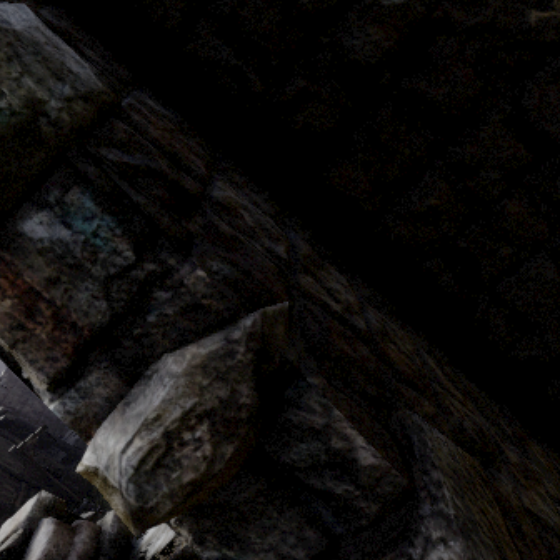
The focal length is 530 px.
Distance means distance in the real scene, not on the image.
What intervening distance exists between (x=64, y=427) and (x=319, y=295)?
132 ft

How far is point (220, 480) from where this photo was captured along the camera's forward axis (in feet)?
5.26

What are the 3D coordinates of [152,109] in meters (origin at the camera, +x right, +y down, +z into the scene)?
(-0.56, -0.77, 2.48)

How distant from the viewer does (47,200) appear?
175cm

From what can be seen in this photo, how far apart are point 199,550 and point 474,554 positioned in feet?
3.00

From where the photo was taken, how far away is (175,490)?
1527 millimetres

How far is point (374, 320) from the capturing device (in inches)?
105

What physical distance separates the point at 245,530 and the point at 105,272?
962mm

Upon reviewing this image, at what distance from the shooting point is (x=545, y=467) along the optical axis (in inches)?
124

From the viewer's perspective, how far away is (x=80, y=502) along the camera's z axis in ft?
76.0

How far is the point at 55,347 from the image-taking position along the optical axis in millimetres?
1849

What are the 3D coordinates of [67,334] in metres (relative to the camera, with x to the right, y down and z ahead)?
(-0.67, 0.18, 1.83)

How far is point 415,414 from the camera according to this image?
2.03 metres

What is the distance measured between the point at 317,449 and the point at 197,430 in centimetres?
40

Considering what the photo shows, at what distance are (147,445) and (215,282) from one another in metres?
0.50

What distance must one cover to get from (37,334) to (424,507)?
136 cm

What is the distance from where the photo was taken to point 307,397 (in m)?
1.67

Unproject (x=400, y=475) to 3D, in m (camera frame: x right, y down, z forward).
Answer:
(0.39, 0.61, 1.65)
